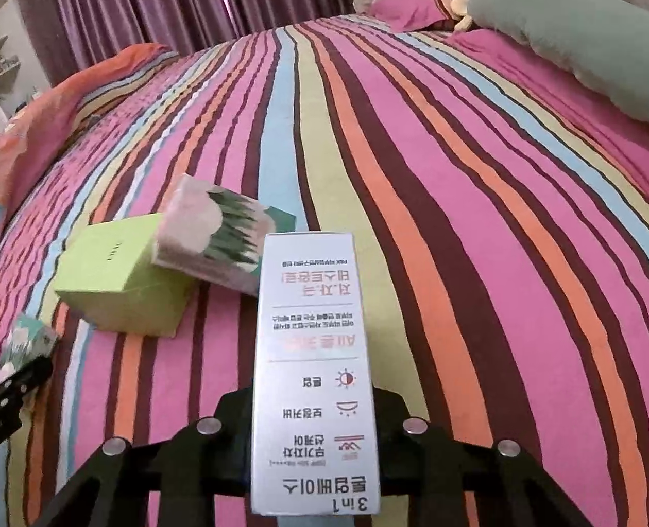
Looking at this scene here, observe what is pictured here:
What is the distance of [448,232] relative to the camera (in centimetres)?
17.6

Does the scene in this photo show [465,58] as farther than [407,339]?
Yes

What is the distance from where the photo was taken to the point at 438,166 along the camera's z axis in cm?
22.0

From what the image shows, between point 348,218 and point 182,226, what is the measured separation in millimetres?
101

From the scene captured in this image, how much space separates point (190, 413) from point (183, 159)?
0.265 m

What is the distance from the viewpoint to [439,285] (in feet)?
0.508

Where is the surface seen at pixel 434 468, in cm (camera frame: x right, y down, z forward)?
(2.6, 4.7, 5.9)

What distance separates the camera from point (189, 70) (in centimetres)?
70.0

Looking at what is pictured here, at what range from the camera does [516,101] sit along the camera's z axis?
28.9cm

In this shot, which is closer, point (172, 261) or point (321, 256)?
point (321, 256)

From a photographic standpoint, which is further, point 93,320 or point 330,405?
point 93,320

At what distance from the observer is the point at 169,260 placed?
139mm

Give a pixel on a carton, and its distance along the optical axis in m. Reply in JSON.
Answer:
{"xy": [313, 361], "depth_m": 0.080}

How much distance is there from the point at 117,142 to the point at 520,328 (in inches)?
22.65

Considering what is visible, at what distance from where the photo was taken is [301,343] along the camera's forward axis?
83 millimetres

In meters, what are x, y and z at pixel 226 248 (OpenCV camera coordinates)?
(-0.046, -0.007, 0.145)

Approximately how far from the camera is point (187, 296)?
0.560 feet

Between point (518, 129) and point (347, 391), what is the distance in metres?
0.302
